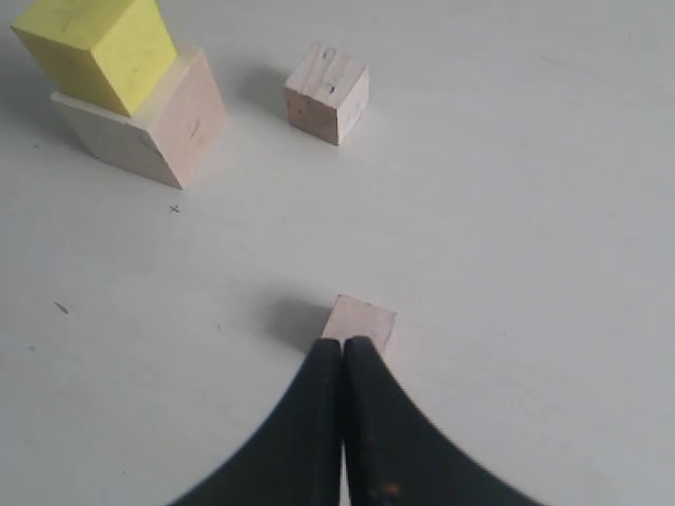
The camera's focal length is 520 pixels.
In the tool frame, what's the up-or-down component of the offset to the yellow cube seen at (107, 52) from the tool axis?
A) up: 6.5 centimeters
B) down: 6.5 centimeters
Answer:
A
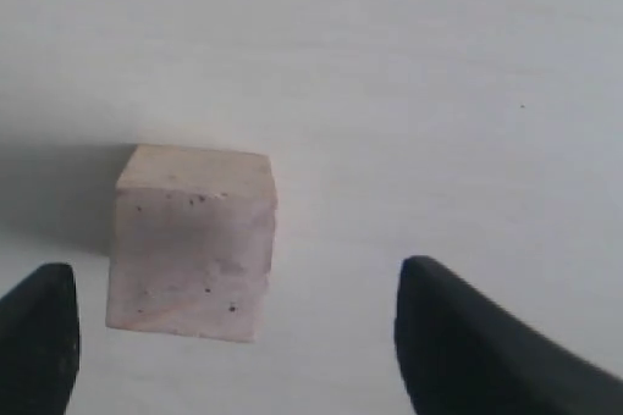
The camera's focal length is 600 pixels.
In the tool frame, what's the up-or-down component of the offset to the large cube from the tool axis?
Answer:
up: 0.7 centimeters
